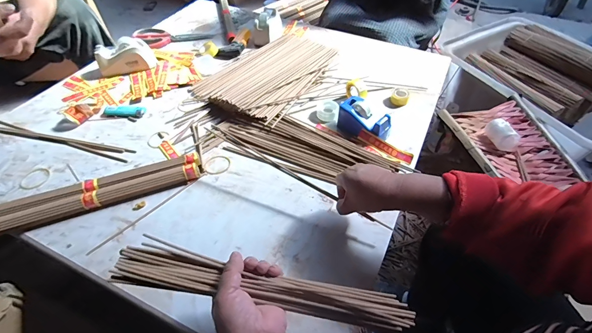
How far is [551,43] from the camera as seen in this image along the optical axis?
3.117 feet

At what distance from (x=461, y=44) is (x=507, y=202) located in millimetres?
906

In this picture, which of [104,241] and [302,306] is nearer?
[302,306]

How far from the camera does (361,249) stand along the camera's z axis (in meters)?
0.465

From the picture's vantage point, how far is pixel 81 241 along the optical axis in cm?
49.6

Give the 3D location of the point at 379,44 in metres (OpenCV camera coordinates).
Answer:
(0.222, -0.323, 0.821)

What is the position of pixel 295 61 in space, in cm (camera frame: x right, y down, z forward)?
(0.0, -24.6, 73.9)

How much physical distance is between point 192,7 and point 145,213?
2.403 ft

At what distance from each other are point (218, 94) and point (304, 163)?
0.241m

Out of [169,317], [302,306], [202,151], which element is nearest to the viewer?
[302,306]

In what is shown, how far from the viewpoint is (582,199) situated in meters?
0.300

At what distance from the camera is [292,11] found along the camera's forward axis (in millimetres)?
1214

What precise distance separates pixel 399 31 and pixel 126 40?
26.95 inches

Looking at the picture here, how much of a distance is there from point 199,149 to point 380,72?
43.9 cm

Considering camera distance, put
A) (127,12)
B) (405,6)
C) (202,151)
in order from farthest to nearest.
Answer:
(127,12) > (405,6) > (202,151)

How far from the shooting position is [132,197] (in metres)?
0.535

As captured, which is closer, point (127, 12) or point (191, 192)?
point (191, 192)

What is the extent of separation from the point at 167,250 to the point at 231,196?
6.69 inches

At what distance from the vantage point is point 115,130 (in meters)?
0.648

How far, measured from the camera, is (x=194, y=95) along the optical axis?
0.701m

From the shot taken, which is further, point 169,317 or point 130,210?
point 130,210

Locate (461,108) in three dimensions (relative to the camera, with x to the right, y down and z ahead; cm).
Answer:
(56.2, -19.7, 103.2)

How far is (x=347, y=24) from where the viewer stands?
0.890 m
